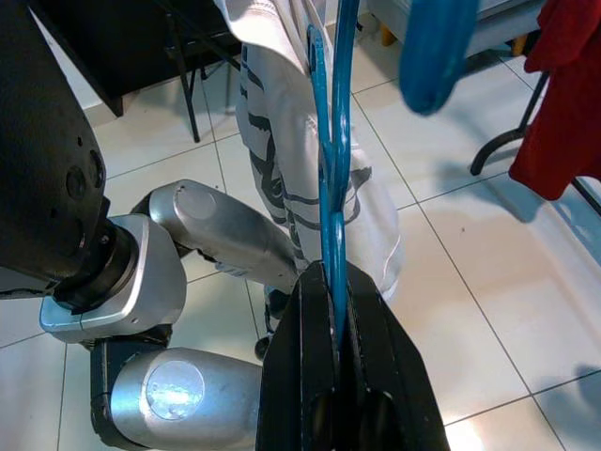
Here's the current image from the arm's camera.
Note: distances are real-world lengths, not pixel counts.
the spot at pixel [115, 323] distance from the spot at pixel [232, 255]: 180mm.
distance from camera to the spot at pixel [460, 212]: 1021mm.
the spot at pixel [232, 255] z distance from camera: 483mm.
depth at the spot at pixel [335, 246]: 89mm.
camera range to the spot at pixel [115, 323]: 323mm.
